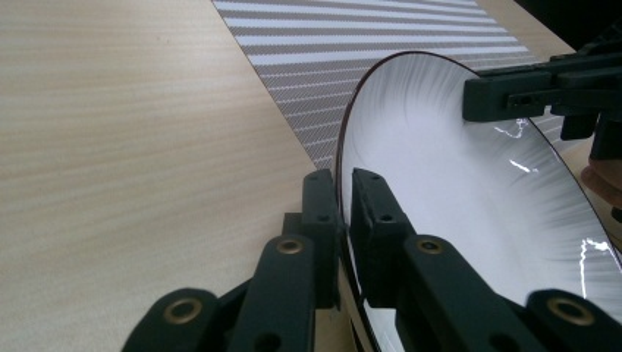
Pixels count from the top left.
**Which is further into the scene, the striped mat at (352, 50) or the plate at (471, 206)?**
the striped mat

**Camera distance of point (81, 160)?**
14.9 centimeters

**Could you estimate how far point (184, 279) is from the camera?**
13.6 centimeters

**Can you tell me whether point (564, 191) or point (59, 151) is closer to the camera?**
point (59, 151)

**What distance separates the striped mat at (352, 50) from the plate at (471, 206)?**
17.6 centimeters

